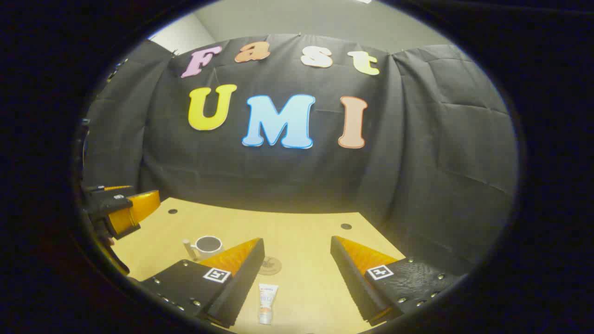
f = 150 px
Would you say the cup seen at (207, 246) is behind pixel (171, 180), depth-wise, from the camera's view? Return a boolean.
Answer: False
The desktop seen at (306, 222) — depth?
Answer: About 0.640 m.
I want to know how far the round brown coaster seen at (270, 266) is from the camera.
Answer: About 0.371 m.
Quick one: pixel (266, 109) nearer the lens than pixel (367, 203)? Return a boolean.
Answer: True
What's the camera's distance to pixel (274, 194)?
Answer: About 0.779 m.
How far apart are the round brown coaster seen at (270, 266) and the desktop seen at (306, 222) in real space, point to point?
Answer: About 0.305 m.
What distance separates pixel (298, 227) from the camera?
Answer: About 0.600 m.
